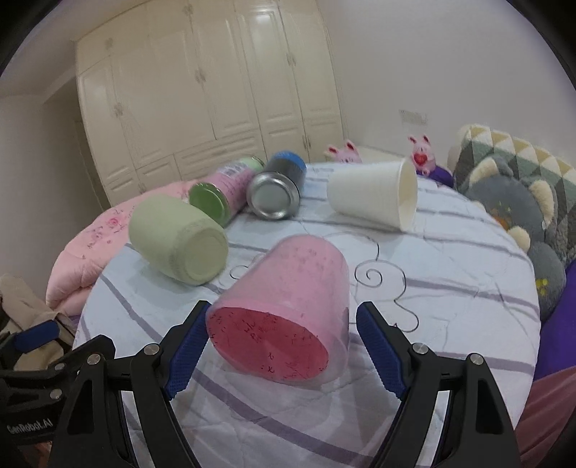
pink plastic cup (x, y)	<288, 306>
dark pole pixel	dark pole not found
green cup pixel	<180, 241>
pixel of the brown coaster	brown coaster not visible
